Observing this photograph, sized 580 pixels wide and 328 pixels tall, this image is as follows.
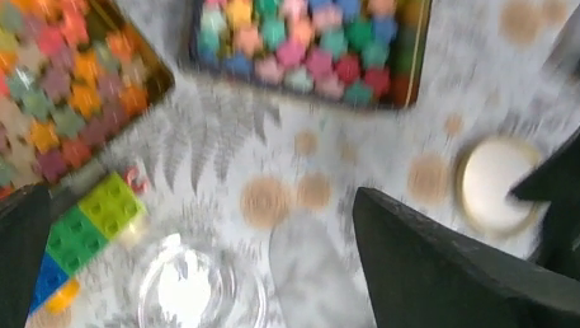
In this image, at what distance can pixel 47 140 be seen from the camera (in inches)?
13.75

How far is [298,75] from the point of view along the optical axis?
416mm

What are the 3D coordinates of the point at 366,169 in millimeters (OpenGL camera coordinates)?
(59, -4, -459)

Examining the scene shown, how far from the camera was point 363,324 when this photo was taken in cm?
45.9

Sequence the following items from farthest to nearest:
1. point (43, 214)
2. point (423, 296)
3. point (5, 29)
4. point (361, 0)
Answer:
1. point (361, 0)
2. point (5, 29)
3. point (43, 214)
4. point (423, 296)

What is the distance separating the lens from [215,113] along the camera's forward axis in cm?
40.7

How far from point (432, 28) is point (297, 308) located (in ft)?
0.850

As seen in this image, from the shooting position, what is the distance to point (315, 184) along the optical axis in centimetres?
44.1

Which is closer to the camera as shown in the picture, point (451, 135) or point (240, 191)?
point (240, 191)

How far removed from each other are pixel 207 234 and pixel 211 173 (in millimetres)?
45

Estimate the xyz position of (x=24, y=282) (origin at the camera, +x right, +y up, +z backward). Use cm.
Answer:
(-6.2, -2.8, -12.2)

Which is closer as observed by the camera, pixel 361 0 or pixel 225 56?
pixel 225 56

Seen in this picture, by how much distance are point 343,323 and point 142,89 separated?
24.2cm

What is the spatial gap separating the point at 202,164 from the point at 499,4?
308 mm

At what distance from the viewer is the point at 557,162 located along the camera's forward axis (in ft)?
1.192

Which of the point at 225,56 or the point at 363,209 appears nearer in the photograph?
the point at 363,209

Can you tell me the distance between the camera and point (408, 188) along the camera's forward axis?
47.5 cm

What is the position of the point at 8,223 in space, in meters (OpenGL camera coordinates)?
(-0.061, -0.013, -0.111)

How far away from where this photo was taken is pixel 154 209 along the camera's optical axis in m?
0.390

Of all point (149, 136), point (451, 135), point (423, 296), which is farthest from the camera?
point (451, 135)

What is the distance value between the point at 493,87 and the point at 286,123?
20.0 centimetres

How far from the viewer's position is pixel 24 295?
122mm

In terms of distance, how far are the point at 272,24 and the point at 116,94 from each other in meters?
0.128
